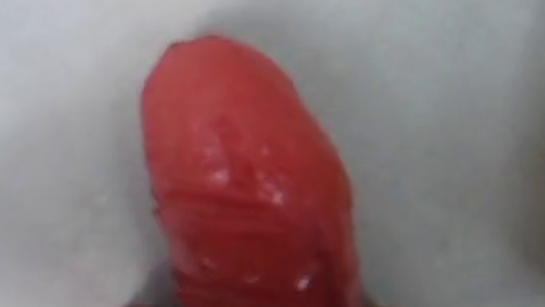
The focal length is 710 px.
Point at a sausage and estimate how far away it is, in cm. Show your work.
Location: (245, 225)
Endpoints: (178, 302), (360, 288)
Apparent size = √((360 - 178)² + (302 - 288)²) = 183 px
True size ≈ 2.6 cm
Distance from the camera = focal length · true size / apparent size = 710 · 2.6 / 183 = 10.1 cm
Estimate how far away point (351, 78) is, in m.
0.106
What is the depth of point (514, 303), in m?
0.126
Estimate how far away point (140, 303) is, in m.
0.116
